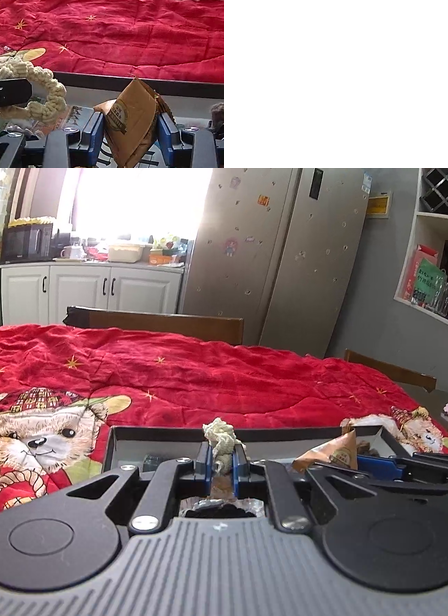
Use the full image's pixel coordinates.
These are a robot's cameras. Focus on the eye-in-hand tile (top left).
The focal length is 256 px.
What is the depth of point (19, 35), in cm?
40.1
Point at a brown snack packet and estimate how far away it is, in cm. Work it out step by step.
Location: (133, 125)
Endpoints: (108, 142), (164, 102)
Size in pixels = sqrt((164 - 108)**2 + (142 - 102)**2) = 69 px
Real size ~ 3.8 cm
Distance from the camera = focal length * real size / size in pixels = 256 * 3.8 / 69 = 14.1 cm
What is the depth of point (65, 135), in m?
0.090
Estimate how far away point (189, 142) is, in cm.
9.7
